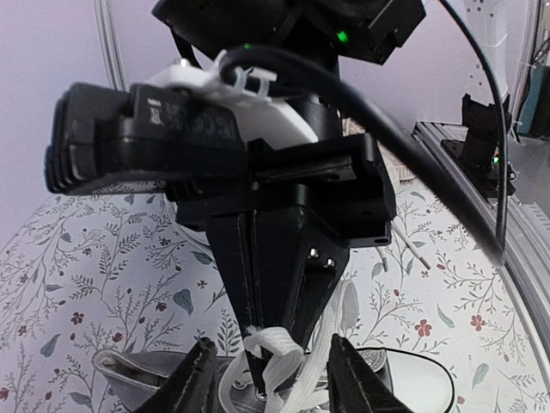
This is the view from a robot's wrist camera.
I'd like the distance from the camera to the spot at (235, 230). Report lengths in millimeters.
119
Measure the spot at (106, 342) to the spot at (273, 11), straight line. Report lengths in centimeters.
30.1
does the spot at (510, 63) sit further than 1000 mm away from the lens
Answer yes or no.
no
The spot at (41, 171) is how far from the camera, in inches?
16.7
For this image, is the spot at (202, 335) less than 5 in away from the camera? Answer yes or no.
no
